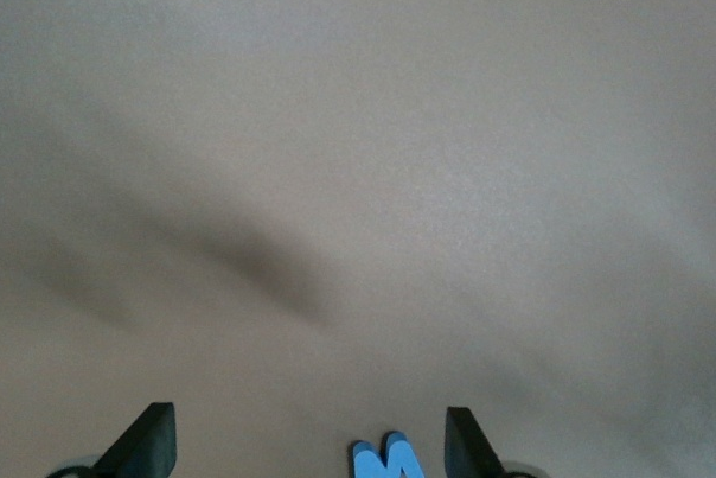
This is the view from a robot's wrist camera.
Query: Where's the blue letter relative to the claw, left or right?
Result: right
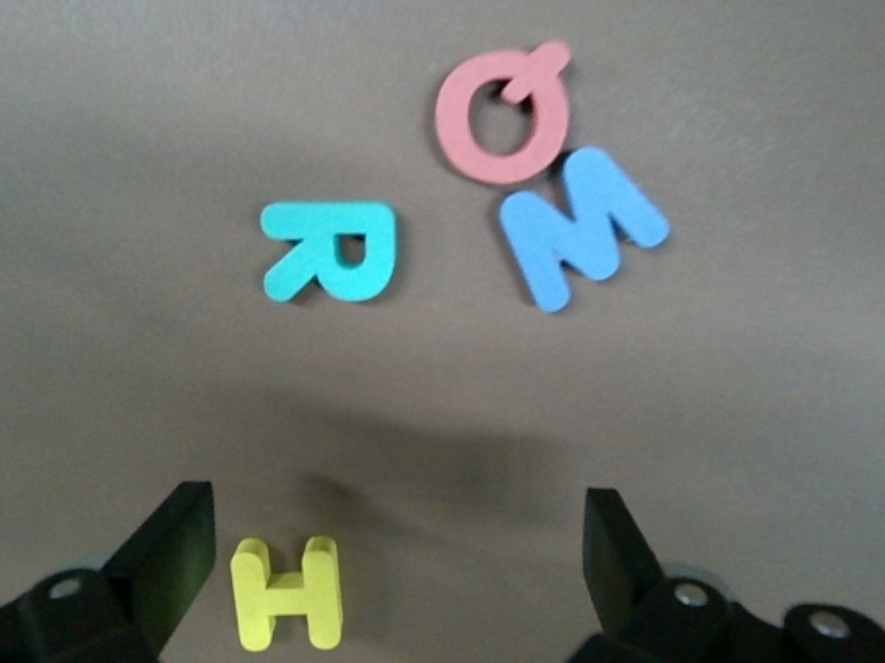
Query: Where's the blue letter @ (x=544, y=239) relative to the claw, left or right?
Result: right
